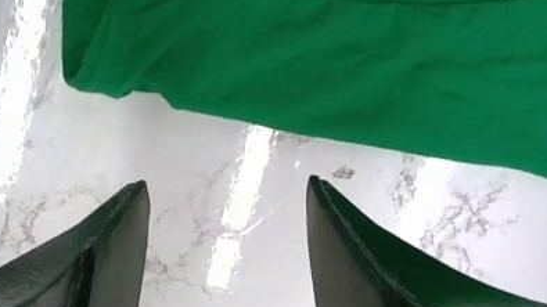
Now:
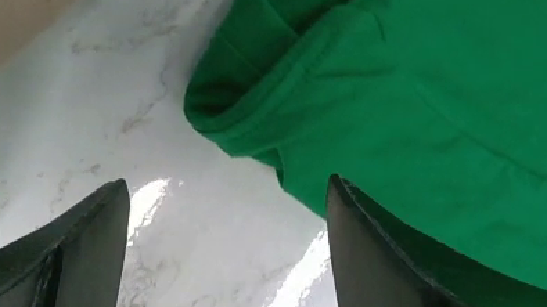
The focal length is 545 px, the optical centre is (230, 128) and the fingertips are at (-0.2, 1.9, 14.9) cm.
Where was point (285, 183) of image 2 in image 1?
[174, 103]
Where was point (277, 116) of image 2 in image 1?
[122, 57]
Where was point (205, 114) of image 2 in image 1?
[72, 75]
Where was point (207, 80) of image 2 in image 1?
[69, 47]
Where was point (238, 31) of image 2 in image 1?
out of view
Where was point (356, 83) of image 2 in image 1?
[183, 0]
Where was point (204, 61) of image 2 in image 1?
[64, 33]
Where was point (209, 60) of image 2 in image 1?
[67, 30]
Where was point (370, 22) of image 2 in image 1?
out of view
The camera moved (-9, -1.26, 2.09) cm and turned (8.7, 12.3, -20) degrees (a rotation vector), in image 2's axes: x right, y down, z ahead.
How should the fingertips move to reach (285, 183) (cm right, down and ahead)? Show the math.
In image 1: (174, 103)
Lens distortion: small
With the camera's turn undone = (174, 103) rotated by (-8.7, -12.3, 20) degrees = (51, 146)
Parallax in x = 51 - 285 = -234 px
Pixels from centre = 51 - 230 = -179 px
Depth = (focal length * move right - pixels from centre * move ahead) / parallax = (545 * (-9) - (-179) * 2.09) / (-234) = (-4905 - (-374.11)) / (-234) = -4530.89 / (-234) = 19.4 cm
Right of the camera = (x - centre x) * depth / focal length = (285 - 230) * 19.4 / 545 = 2.0 cm
Down from the camera = (y - centre y) * depth / focal length = (183 - 128) * 19.4 / 545 = 2.0 cm
Offset = (right, down, depth) - fingertips = (2.0, 2.0, 19.4) - (-0.2, 1.9, 14.9) = (2.2, 0.1, 4.5) cm
Is that point where the fingertips would close? no
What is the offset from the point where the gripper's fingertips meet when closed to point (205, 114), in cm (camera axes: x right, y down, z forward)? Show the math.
In image 1: (72, 75)
Lens distortion: small
With the camera's turn undone = (72, 75) rotated by (-8.7, -12.3, 20) degrees = (-44, 80)
Parallax in x = -44 - 205 = -249 px
Pixels from centre = -44 - 230 = -274 px
Depth = (focal length * move right - pixels from centre * move ahead) / parallax = (545 * (-9) - (-274) * 2.09) / (-249) = (-4905 - (-572.66)) / (-249) = -4332.34 / (-249) = 17.4 cm
Right of the camera = (x - centre x) * depth / focal length = (205 - 230) * 17.4 / 545 = -0.8 cm
Down from the camera = (y - centre y) * depth / focal length = (114 - 128) * 17.4 / 545 = -0.4 cm
Offset = (right, down, depth) - fingertips = (-0.8, -0.4, 17.4) - (-0.2, 1.9, 14.9) = (-0.6, -2.3, 2.5) cm
Is that point where the fingertips would close? no
